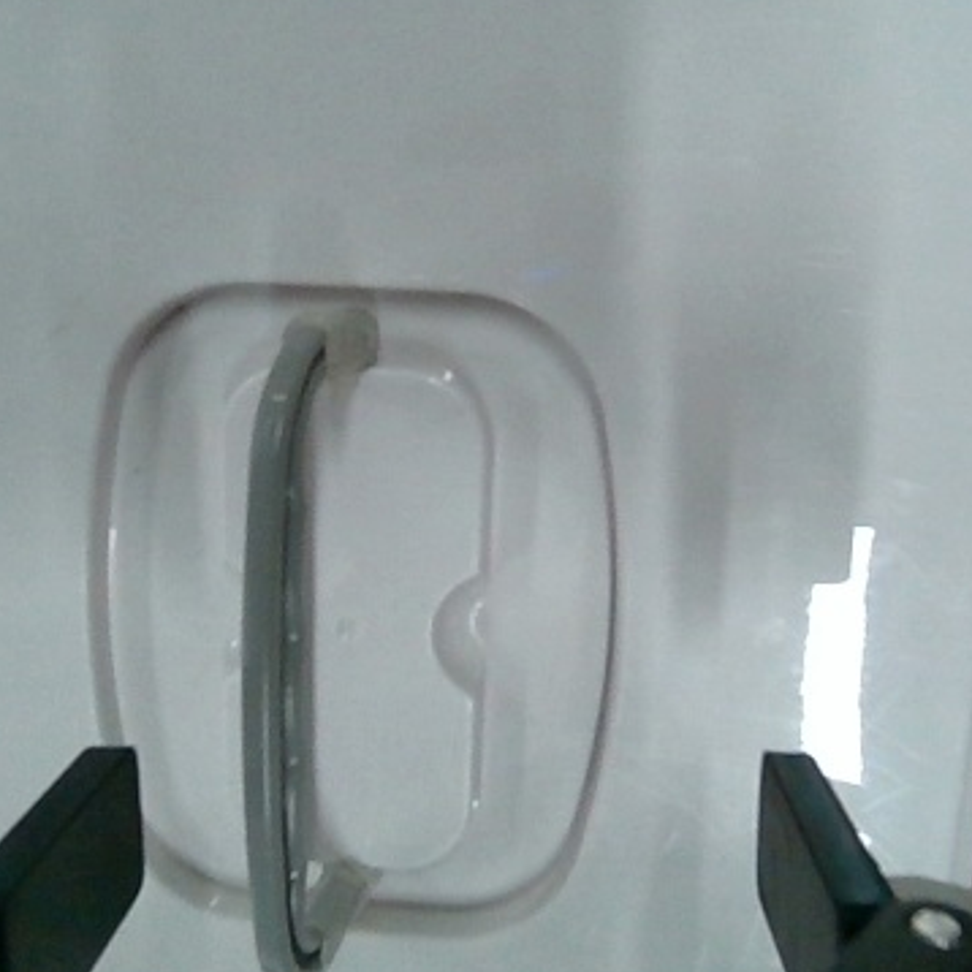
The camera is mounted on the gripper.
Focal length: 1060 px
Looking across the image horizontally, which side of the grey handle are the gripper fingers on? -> Right.
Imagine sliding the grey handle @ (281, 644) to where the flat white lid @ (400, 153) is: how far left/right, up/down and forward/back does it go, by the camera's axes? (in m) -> Right 0.019 meters; up 0.082 meters; forward 0.006 meters.
